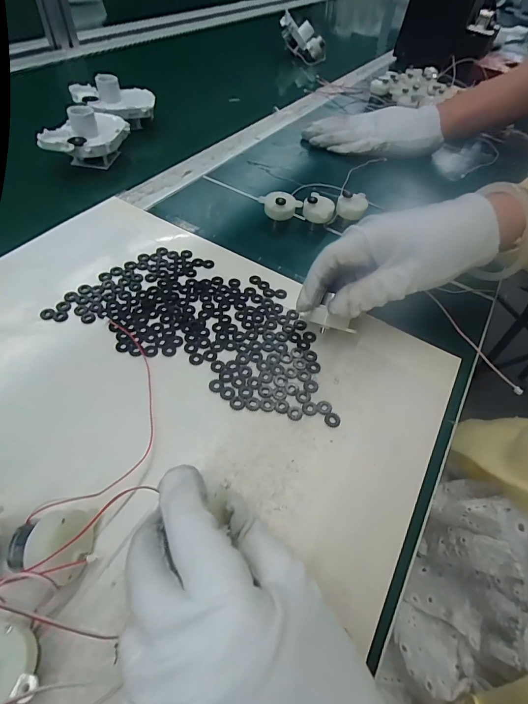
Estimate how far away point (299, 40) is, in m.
0.74
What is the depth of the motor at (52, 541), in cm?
17.8
